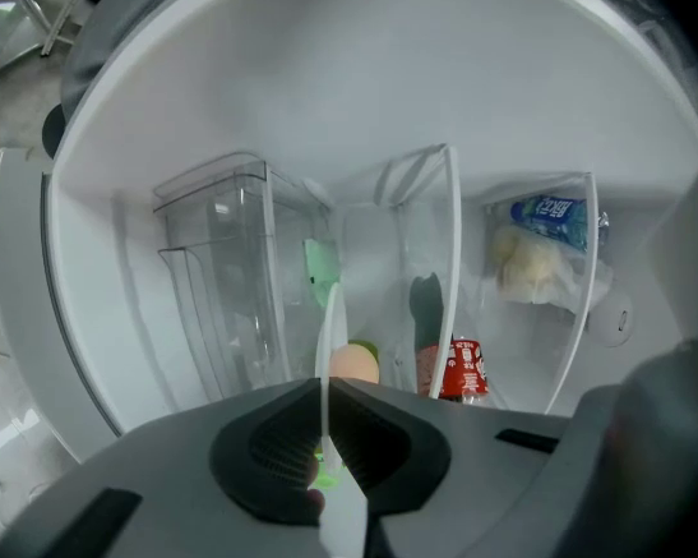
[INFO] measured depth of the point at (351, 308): 46.4 centimeters.
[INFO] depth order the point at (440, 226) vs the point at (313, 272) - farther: The point at (440, 226).
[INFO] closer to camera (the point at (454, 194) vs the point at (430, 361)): The point at (454, 194).
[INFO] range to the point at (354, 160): 17.9 centimeters.
